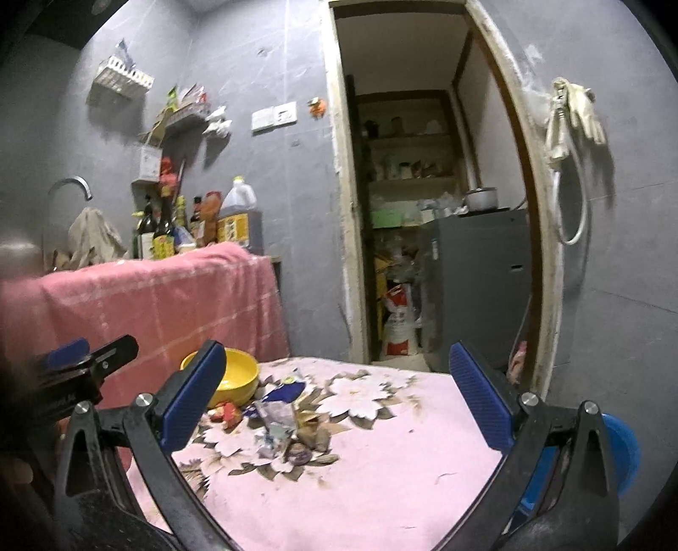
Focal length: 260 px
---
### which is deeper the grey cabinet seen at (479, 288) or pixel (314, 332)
the grey cabinet seen at (479, 288)

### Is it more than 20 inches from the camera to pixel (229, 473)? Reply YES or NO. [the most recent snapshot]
NO

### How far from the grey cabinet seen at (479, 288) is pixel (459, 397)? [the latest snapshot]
~34.4 inches

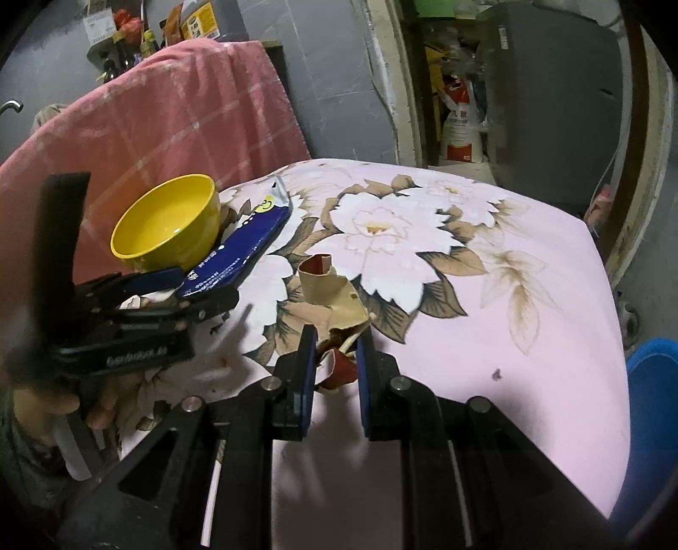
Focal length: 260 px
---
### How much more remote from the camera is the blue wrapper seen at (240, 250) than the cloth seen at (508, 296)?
~3.7 inches

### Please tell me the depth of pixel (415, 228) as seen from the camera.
~6.6 inches

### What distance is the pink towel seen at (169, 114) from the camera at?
~9.9 inches

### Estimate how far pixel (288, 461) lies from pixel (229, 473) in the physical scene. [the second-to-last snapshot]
~3.0 inches

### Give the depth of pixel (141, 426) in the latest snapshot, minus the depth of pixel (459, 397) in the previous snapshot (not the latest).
-8.4 inches

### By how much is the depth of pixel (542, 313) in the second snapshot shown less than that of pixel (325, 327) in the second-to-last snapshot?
28.5 inches

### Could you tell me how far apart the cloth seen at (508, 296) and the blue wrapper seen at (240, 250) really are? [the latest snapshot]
~7.9 inches

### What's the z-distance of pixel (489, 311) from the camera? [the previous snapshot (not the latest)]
~41.6 inches

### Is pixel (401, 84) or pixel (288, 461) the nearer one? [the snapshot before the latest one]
pixel (288, 461)

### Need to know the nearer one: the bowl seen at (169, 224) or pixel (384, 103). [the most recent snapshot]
the bowl seen at (169, 224)

